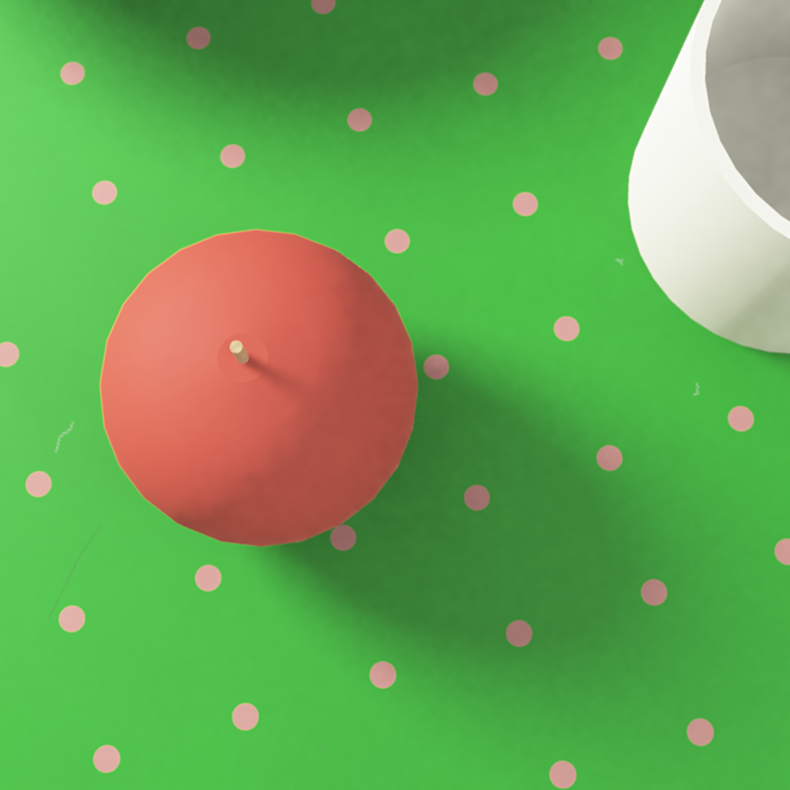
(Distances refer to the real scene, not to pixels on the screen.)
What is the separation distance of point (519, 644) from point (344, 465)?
7.7 centimetres

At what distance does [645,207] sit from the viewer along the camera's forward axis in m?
0.320

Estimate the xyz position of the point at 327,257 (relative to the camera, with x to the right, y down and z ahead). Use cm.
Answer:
(-1.5, -3.0, 28.2)

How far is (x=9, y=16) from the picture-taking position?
0.350 meters

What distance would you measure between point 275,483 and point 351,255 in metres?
0.089

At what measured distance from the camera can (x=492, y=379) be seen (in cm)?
33.0

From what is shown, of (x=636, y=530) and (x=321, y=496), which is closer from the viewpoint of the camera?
(x=321, y=496)

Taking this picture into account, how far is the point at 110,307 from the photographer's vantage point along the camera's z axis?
335 millimetres

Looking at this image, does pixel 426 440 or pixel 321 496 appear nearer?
pixel 321 496

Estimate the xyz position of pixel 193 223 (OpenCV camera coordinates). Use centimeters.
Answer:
(-5.3, -4.5, 33.9)

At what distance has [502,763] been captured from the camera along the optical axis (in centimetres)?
31.3

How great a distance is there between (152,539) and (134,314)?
0.233 feet

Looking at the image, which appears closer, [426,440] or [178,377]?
[178,377]

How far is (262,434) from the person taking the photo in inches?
10.39

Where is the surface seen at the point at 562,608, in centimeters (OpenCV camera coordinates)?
(4.1, 5.3, 32.0)

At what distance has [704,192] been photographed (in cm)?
27.4

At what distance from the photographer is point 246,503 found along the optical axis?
0.271 m

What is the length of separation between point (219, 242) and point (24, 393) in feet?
0.268

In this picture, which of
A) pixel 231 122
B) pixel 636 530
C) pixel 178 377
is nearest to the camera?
pixel 178 377

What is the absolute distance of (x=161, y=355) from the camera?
0.268 metres

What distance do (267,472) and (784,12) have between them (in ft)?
0.559

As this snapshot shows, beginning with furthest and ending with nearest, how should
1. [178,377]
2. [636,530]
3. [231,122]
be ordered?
[231,122] → [636,530] → [178,377]
